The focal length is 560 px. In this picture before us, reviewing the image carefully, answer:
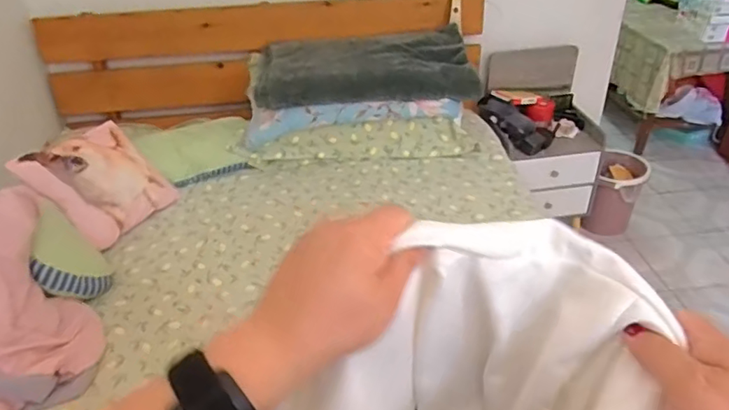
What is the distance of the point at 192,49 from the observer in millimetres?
1866

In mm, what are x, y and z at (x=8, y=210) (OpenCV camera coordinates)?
(-696, 10, 1086)

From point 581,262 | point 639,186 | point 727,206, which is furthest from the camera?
point 727,206

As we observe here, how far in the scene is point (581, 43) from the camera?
2224 millimetres

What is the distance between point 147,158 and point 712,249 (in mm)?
2067

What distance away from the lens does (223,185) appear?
5.312 feet

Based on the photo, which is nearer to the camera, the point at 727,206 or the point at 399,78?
the point at 399,78

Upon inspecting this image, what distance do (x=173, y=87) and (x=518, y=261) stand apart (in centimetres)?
178.5

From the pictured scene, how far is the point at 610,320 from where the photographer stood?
1.122ft

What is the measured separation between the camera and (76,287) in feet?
3.822

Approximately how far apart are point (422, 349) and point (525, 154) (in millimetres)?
1592

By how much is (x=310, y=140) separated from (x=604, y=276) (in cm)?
135.4

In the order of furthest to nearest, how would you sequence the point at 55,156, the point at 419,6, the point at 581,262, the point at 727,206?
the point at 727,206 > the point at 419,6 > the point at 55,156 > the point at 581,262

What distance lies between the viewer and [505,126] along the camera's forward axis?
6.442 feet

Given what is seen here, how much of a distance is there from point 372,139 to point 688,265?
135.5cm

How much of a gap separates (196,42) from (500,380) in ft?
5.674

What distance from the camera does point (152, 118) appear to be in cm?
190.1

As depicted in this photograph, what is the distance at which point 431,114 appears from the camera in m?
1.632

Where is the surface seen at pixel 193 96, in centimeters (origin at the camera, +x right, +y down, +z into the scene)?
(-59.6, -37.7, 193.6)

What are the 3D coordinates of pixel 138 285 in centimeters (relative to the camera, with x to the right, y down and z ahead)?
(-50.9, 18.0, 124.8)

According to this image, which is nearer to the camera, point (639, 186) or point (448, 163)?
point (448, 163)

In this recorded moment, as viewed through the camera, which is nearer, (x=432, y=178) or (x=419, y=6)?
(x=432, y=178)

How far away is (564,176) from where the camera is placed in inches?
77.31
